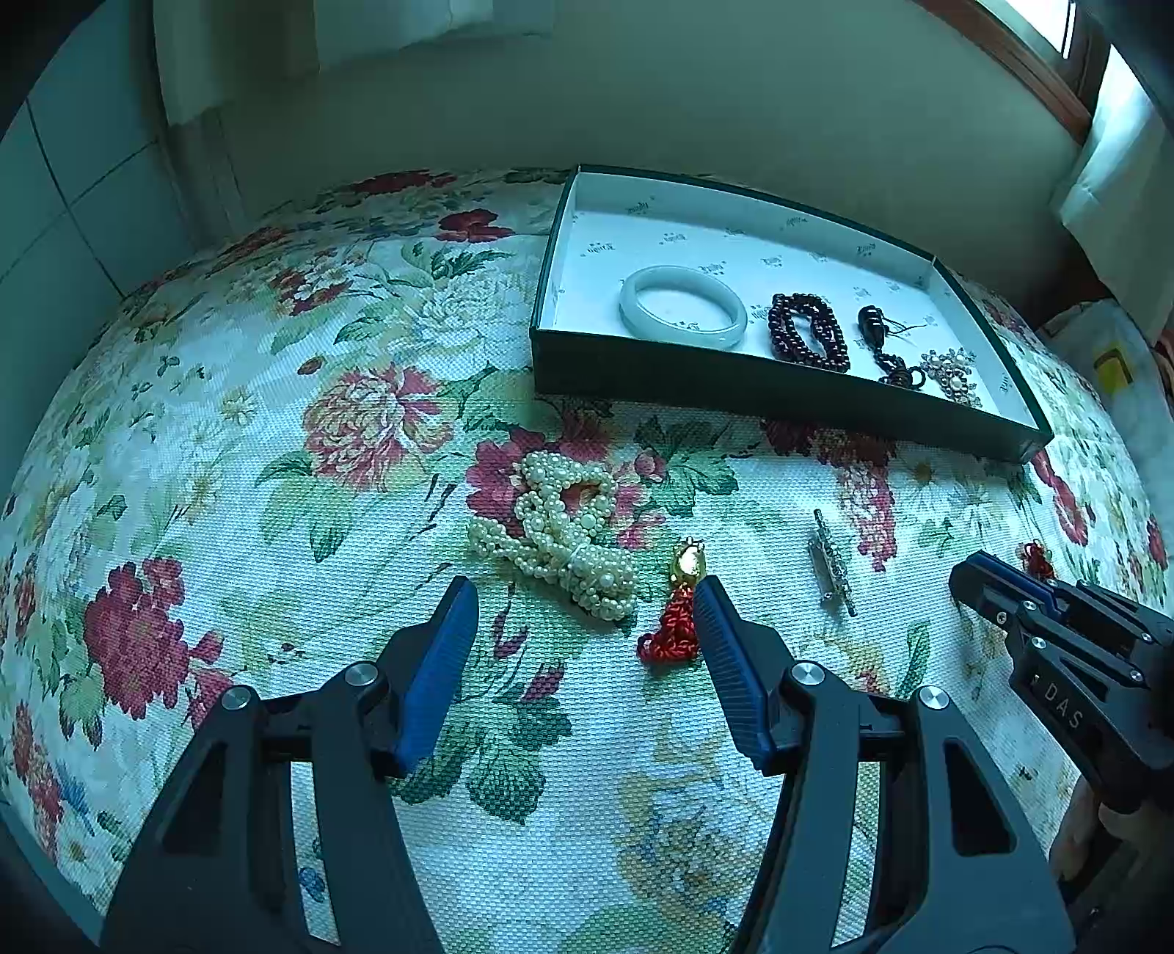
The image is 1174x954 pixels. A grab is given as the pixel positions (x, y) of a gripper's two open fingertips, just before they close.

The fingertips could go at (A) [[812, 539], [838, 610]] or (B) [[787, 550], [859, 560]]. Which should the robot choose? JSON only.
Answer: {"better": "B", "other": "too_narrow"}

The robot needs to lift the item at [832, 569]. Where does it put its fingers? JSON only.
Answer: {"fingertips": [[793, 575], [852, 559]]}

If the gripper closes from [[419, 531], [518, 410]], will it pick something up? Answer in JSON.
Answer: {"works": false, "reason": "misses"}

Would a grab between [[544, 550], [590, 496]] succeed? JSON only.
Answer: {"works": false, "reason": "too_narrow"}

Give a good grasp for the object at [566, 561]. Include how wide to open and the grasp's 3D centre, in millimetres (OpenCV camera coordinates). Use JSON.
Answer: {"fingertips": [[518, 598], [615, 459]], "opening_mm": 65, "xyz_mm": [-6, 17, 157]}

